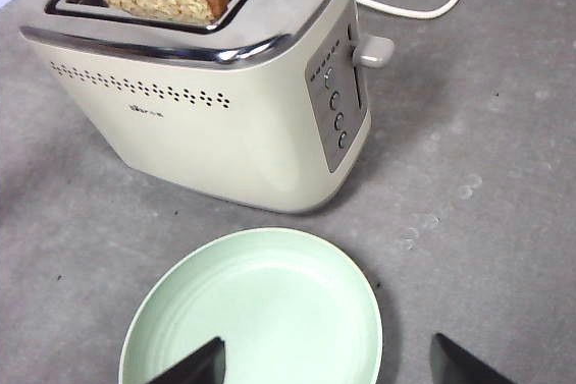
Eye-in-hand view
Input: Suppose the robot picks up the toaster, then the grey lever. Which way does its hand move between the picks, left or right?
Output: Right.
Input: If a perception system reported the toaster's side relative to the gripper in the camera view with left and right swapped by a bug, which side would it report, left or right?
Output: Right.
